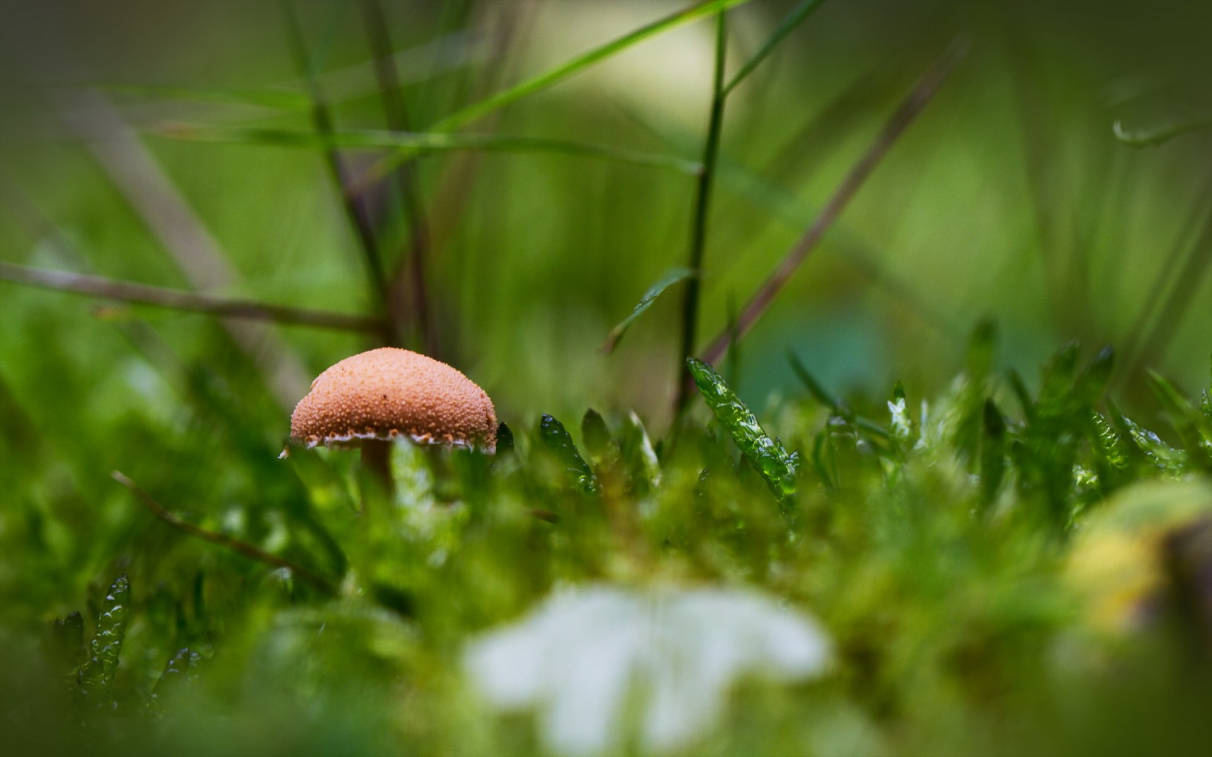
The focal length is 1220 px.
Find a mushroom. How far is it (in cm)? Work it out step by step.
Position in the image: (393, 407)
Edges: (296, 407), (495, 412)
Span in pixels = √((495 − 296)² + (412 − 407)²) = 199 px
Real span ≈ 1.8 cm
Depth = focal length × real span / span in pixels = 1220 × 1.8 / 199 = 11.0 cm
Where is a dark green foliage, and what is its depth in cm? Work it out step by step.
Position in the image: (747, 430)
Edges: (689, 359), (794, 491)
Span in pixels = √((794 − 689)² + (491 − 359)²) = 169 px
Real span ≈ 1.5 cm
Depth = focal length × real span / span in pixels = 1220 × 1.5 / 169 = 10.8 cm
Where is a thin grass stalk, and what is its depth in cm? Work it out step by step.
Position in the image: (699, 218)
Edges: (678, 410), (725, 11)
Span in pixels = √((725 − 678)² + (410 − 11)²) = 402 px
Real span ≈ 4.0 cm
Depth = focal length × real span / span in pixels = 1220 × 4.0 / 402 = 12.1 cm
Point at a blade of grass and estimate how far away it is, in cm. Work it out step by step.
Position in the image: (424, 144)
Edges: (158, 130), (701, 168)
Span in pixels = √((701 − 158)² + (168 − 130)²) = 544 px
Real span ≈ 5.7 cm
Depth = focal length × real span / span in pixels = 1220 × 5.7 / 544 = 12.8 cm
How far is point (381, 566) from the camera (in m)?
0.100
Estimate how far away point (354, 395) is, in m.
0.109
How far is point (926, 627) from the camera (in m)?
0.081
